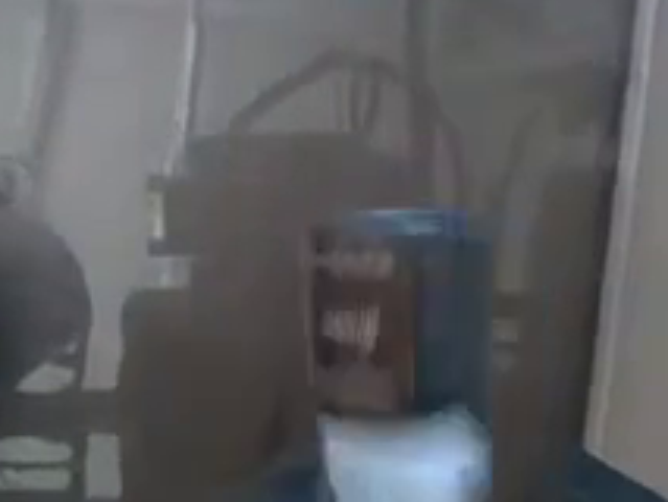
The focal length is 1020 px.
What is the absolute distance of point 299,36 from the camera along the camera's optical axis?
0.496 ft

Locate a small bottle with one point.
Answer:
(384, 331)

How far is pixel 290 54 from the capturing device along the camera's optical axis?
15.1 cm

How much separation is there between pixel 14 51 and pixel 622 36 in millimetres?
90

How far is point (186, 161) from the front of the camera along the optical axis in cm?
15.0

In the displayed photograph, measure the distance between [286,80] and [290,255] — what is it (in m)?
0.03

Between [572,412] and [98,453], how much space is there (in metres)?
0.07

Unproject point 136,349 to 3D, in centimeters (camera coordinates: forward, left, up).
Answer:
(14.9, 2.9, -1.5)

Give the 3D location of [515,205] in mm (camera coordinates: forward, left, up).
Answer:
(154, -27, 7)

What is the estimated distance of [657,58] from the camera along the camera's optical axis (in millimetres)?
157

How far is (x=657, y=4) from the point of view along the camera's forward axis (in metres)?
0.16

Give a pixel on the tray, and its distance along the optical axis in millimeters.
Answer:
(666,142), 158 millimeters

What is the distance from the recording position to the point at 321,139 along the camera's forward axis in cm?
15.1

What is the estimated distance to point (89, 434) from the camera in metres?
0.15

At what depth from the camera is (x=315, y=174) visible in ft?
0.50
